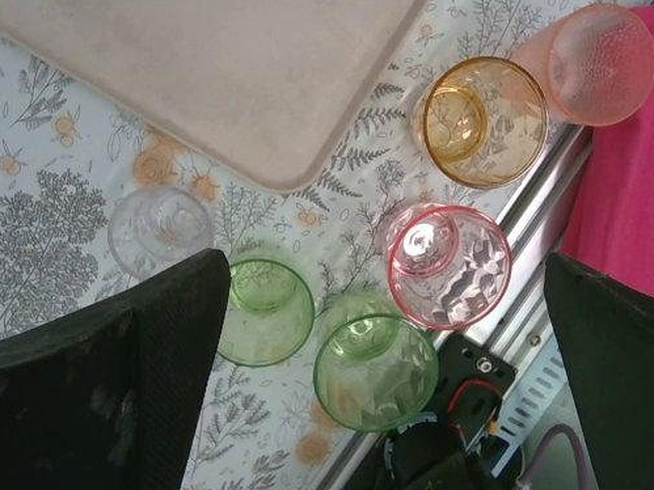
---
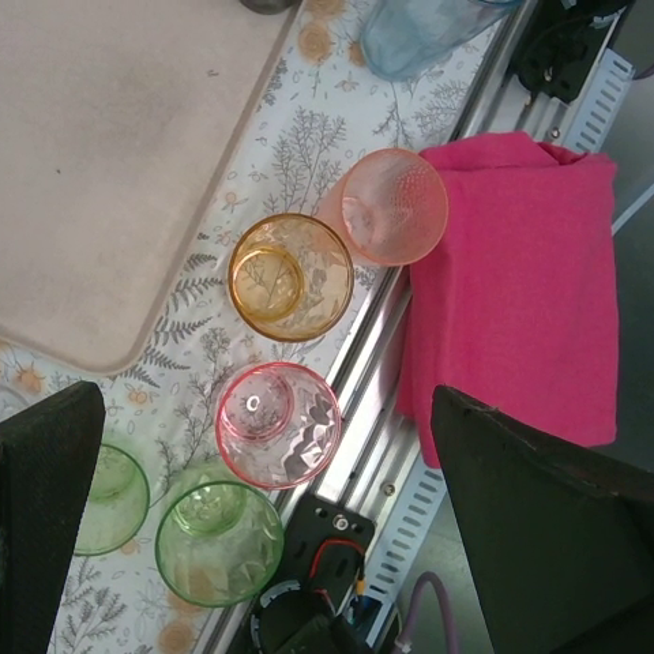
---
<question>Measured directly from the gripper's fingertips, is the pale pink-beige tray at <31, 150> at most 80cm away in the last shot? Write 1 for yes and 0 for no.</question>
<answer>1</answer>
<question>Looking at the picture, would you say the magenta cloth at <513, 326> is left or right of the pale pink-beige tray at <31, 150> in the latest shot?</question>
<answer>right</answer>
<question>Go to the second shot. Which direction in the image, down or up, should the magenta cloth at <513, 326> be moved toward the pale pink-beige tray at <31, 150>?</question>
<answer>up</answer>
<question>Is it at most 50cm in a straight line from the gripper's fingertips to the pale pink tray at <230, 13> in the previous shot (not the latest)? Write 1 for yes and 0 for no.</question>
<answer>1</answer>
